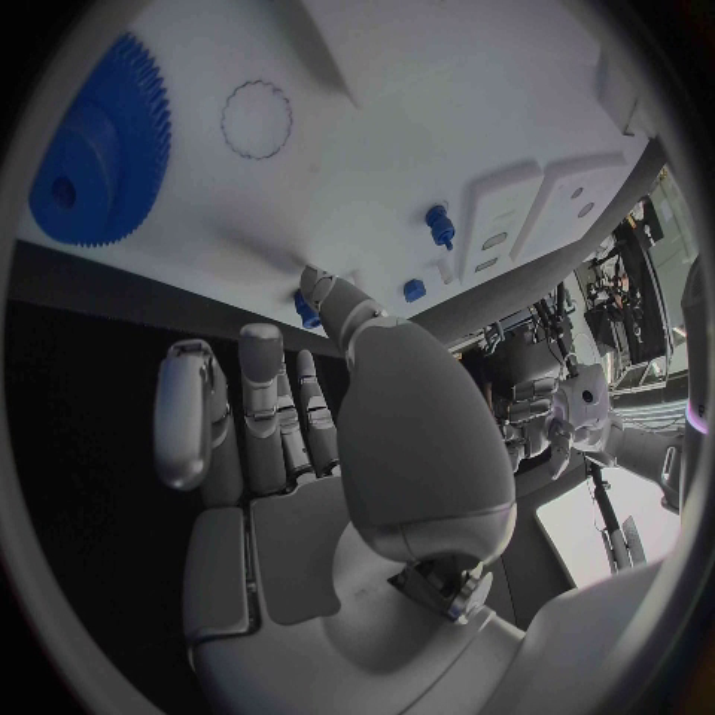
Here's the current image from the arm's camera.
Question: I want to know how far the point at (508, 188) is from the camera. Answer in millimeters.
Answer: Roughly 79 millimeters

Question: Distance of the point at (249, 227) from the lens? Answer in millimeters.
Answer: Roughly 75 millimeters

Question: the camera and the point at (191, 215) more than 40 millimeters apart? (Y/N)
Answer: Y

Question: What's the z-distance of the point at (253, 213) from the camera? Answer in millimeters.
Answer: Roughly 70 millimeters

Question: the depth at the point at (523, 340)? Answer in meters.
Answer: Roughly 1.149 meters

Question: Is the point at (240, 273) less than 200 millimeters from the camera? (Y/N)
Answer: Y

